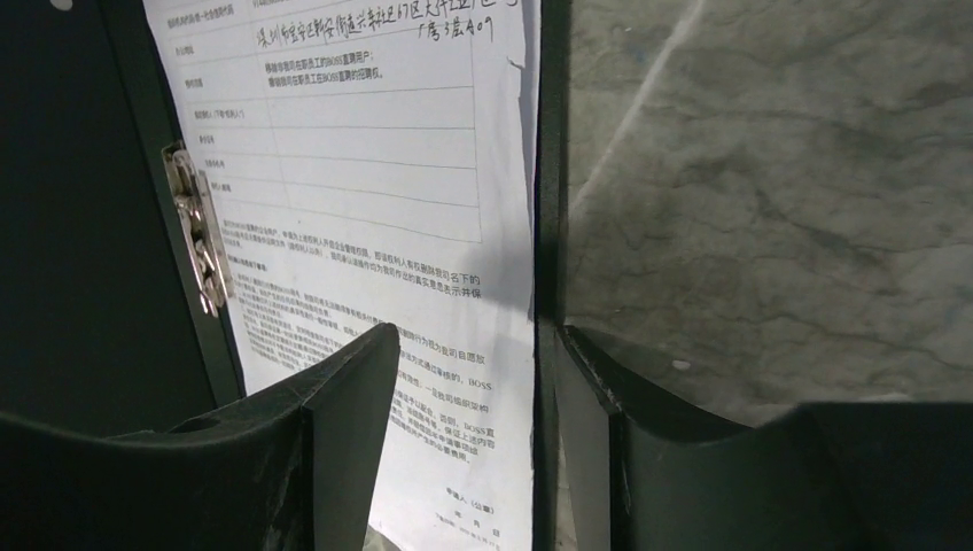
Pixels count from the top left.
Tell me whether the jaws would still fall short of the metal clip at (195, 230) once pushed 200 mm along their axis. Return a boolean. False
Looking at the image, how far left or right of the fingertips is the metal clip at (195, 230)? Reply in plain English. Taken left-right from the claw, the metal clip at (195, 230) is located 161 mm left.
